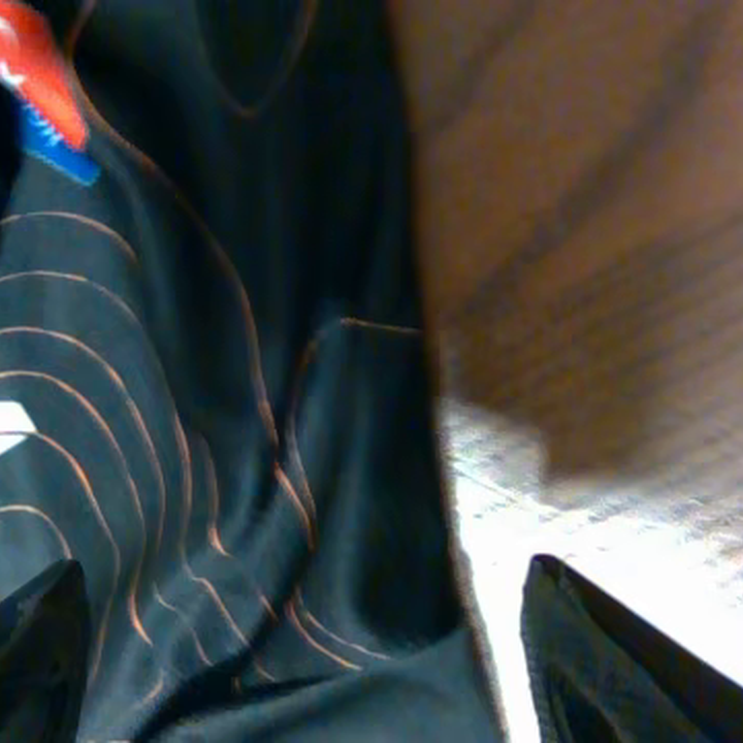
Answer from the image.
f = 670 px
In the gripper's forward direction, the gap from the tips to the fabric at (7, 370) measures 0.052 m.
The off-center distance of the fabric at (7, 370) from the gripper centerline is 0.060 m left.
